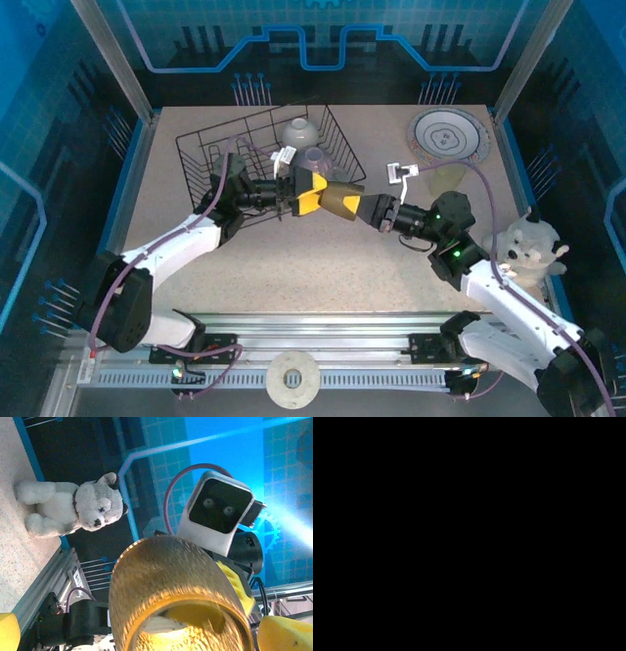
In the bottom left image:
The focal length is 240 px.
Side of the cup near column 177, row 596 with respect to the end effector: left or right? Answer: right
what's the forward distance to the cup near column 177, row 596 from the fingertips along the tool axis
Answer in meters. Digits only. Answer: 0.008
